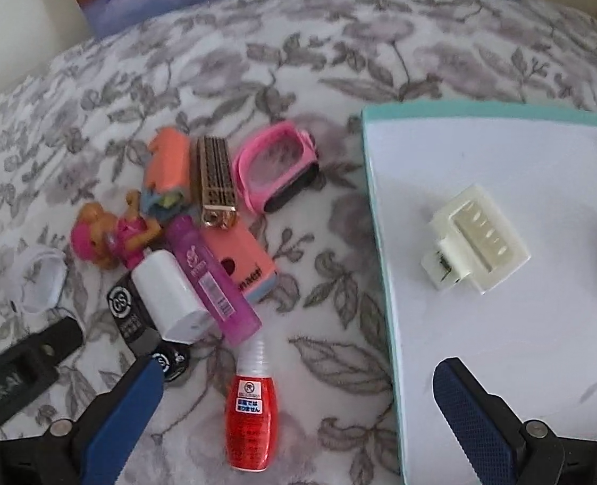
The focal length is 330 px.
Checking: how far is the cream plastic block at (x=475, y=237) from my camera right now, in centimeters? Approximately 15.5 cm.
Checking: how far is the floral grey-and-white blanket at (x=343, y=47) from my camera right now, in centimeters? Approximately 25.1 cm.
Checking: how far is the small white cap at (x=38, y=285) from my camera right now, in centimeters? Approximately 22.1 cm.
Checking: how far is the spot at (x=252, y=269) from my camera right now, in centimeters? Approximately 17.3 cm.
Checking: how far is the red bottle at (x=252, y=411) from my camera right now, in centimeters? Approximately 15.0 cm.
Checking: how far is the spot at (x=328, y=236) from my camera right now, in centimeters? Approximately 19.6 cm.
